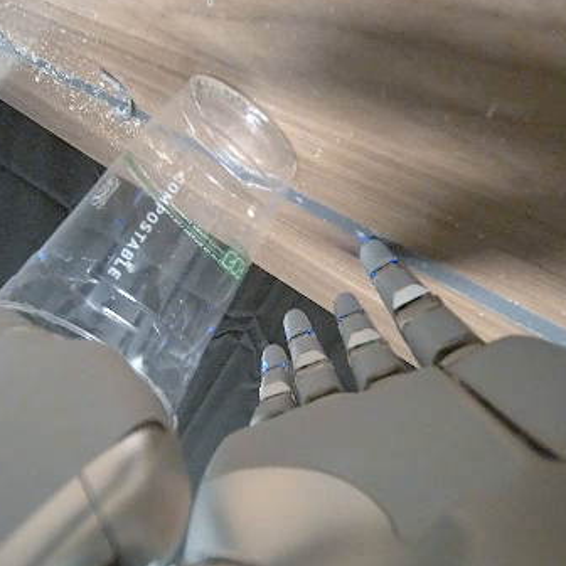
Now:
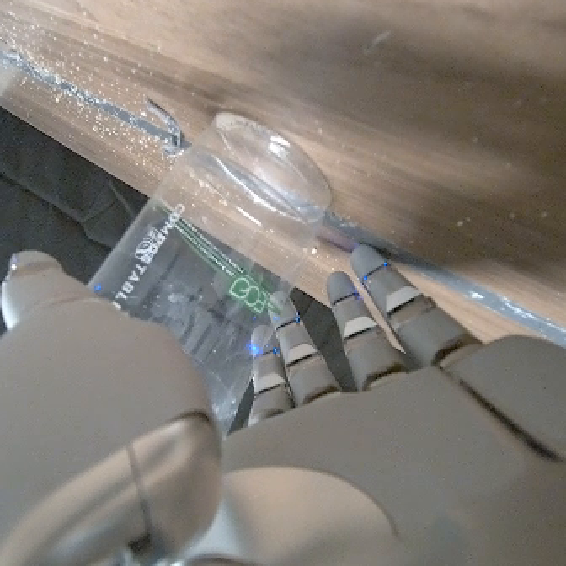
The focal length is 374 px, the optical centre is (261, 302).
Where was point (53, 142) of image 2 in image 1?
[44, 131]
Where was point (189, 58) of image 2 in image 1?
[115, 22]
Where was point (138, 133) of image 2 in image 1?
[104, 107]
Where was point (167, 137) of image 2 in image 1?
[124, 106]
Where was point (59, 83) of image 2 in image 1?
[36, 61]
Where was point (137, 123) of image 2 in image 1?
[100, 96]
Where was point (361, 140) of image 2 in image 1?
[237, 85]
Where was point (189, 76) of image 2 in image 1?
[120, 40]
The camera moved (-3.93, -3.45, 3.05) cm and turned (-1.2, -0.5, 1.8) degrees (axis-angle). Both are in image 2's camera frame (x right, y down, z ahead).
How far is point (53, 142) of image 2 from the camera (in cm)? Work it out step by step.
Match in image 1: (44, 131)
Lens distortion: small, but non-square pixels can throw off triangulation
Depth ≈ 70.4 cm
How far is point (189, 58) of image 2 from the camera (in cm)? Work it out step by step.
Match in image 1: (115, 22)
Lens distortion: small, but non-square pixels can throw off triangulation
Depth ≈ 12.6 cm
